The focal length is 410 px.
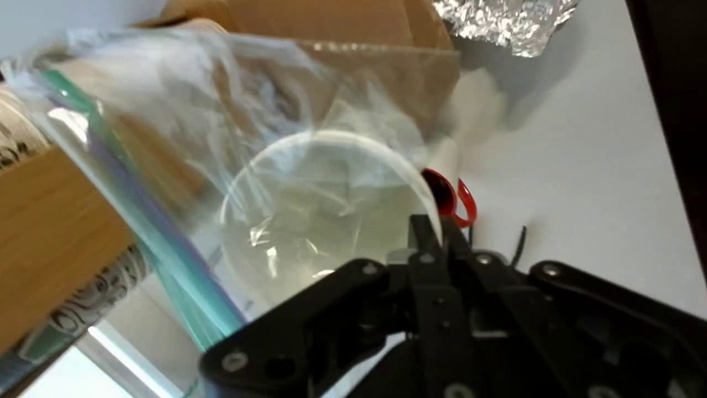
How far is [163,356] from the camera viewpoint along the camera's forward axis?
0.99 meters

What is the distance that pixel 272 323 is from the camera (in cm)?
9.6

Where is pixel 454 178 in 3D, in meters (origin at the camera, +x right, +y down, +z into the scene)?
(0.112, -0.025, 0.460)

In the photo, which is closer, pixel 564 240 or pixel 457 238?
pixel 457 238

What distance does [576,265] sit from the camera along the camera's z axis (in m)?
0.56

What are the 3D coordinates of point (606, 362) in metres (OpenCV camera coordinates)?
(0.047, 0.031, 0.077)

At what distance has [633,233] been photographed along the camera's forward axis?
50.7 cm

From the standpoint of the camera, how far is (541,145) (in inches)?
19.01

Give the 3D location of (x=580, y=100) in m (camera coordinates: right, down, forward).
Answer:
(0.245, -0.109, 0.443)

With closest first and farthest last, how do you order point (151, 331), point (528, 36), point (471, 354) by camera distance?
point (471, 354) → point (528, 36) → point (151, 331)

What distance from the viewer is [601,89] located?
43.0cm

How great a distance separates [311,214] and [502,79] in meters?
0.36

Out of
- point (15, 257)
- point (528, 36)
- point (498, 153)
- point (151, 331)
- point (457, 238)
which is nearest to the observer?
point (457, 238)

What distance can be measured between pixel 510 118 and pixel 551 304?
0.42 meters

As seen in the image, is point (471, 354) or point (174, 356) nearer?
point (471, 354)

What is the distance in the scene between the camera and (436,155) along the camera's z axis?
0.46 metres

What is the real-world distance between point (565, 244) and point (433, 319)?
526mm

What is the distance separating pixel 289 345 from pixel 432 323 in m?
0.03

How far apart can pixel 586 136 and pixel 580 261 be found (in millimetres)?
185

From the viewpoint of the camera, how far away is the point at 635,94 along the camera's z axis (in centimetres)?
42.3

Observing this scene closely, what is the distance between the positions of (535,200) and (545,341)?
480mm

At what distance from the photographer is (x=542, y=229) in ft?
1.78

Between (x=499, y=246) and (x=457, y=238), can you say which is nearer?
(x=457, y=238)
